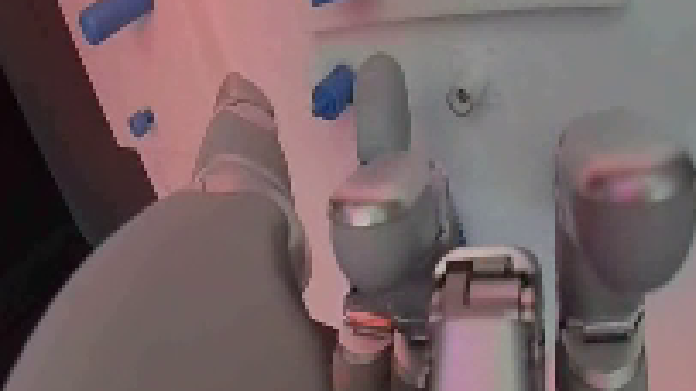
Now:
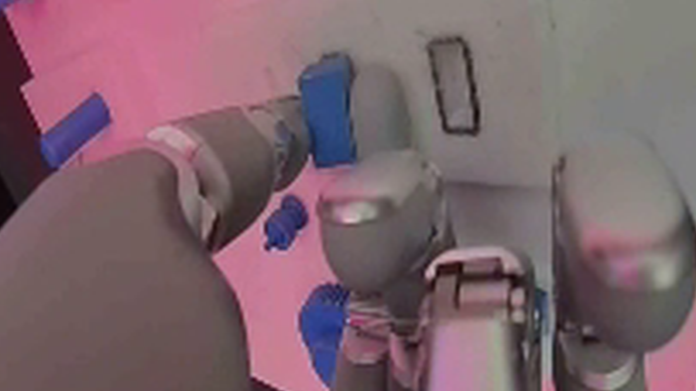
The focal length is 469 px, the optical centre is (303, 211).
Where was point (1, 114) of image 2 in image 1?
[30, 43]
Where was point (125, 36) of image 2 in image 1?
out of view
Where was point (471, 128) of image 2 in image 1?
out of view
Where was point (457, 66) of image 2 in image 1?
out of view
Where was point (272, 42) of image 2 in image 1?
out of view
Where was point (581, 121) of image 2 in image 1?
out of view
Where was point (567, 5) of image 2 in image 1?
out of view
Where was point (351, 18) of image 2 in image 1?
out of view
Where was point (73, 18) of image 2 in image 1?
out of view
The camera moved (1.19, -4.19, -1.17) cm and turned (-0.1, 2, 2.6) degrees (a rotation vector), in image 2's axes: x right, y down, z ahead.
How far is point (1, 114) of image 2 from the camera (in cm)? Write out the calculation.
In image 1: (30, 43)
Lens distortion: too large to triangulate
Depth ≈ 39.0 cm
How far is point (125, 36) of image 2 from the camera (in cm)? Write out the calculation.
In image 1: out of view, so can't triangulate
Depth ≈ 20.2 cm
